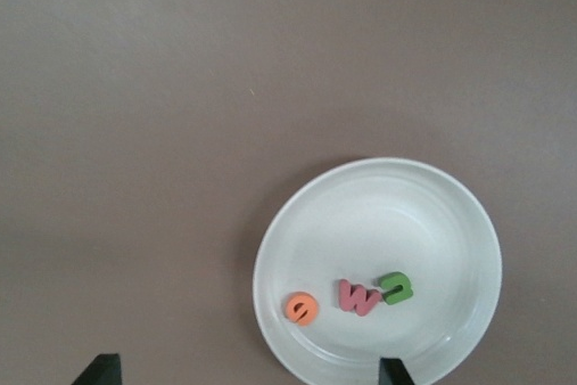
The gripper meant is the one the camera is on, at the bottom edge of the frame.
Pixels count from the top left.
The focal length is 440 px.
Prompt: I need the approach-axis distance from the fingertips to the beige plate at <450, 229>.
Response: ~194 mm.

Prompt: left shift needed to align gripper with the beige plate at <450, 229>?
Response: No.

